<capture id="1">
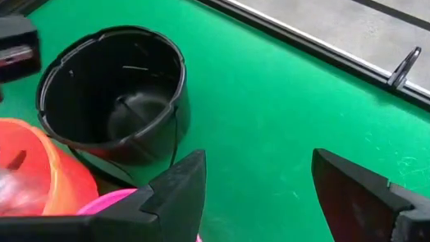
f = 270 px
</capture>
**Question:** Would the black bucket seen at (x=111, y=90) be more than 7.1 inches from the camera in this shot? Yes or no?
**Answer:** Yes

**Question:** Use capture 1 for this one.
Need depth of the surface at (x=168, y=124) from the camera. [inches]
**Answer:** 13 inches

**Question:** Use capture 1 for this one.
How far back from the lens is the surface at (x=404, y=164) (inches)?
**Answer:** 15 inches

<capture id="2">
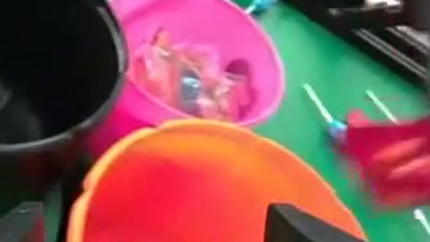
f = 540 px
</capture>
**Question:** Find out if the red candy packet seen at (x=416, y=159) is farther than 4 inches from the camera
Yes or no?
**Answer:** Yes

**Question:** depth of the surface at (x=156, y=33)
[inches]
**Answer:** 17 inches

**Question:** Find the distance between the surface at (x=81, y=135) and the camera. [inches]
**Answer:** 11 inches

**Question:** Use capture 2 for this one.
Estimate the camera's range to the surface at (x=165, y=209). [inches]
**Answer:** 14 inches

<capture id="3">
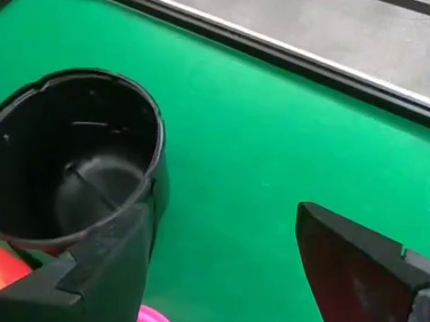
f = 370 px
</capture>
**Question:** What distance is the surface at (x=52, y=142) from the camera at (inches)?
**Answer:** 16 inches

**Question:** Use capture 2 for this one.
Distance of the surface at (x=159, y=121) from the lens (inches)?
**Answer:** 14 inches

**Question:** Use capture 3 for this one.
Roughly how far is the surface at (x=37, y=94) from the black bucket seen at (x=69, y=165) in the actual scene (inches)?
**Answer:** 4 inches

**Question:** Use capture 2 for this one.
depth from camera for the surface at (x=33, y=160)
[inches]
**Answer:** 11 inches

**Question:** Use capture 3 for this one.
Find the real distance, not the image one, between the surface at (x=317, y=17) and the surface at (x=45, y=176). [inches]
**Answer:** 66 inches

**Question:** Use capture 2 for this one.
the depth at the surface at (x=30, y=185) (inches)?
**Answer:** 12 inches

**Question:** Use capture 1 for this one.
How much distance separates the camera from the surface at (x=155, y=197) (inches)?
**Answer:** 3 inches

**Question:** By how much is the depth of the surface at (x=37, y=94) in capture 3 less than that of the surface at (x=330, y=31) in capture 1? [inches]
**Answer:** 49 inches

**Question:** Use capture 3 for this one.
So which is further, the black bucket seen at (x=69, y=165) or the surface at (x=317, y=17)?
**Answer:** The surface at (x=317, y=17)

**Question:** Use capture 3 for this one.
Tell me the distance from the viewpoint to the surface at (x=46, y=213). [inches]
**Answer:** 16 inches

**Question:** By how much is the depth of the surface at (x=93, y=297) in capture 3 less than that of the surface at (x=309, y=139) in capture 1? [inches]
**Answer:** 14 inches

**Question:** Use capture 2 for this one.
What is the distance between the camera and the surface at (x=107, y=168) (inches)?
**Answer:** 11 inches

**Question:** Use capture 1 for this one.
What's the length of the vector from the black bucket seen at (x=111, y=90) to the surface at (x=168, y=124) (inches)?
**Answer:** 7 inches

